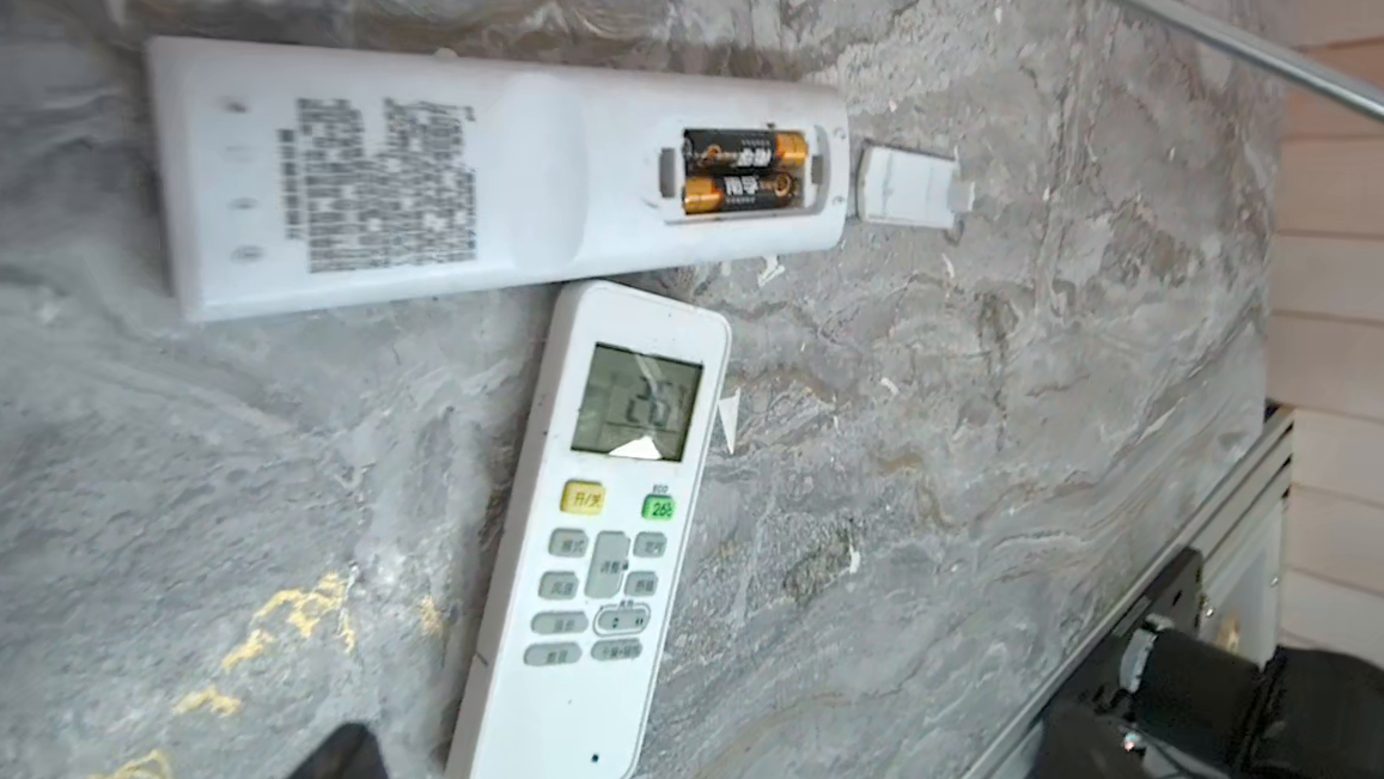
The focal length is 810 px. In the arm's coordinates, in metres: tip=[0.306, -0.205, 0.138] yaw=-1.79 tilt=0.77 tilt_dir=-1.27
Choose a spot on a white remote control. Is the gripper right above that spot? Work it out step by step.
White remote control: pixel (633, 359)
Spot straight below the gripper: (359, 487)
Error right in the image ~ 0.067 m
Error up in the image ~ 0.023 m
Image right, in the arm's axes = (cos(yaw), sin(yaw)) = (cos(-1.79), sin(-1.79)) = (-0.217, -0.976)
Image up, in the arm's axes = (-sin(yaw), cos(yaw)) = (0.976, -0.217)
Move = error right * image right + error up * image up = 0.067 * (-0.217, -0.976) + 0.023 * (0.976, -0.217) = (0.008, -0.070) m
New position = tip + move = (0.306, -0.205) + (0.008, -0.070) = (0.314, -0.275) m
Length of the move = sqrt(0.008**2 + (-0.070)**2) = 0.070 m
Lined up (within 0.02 m)? 0.070 >= 0.02, so no
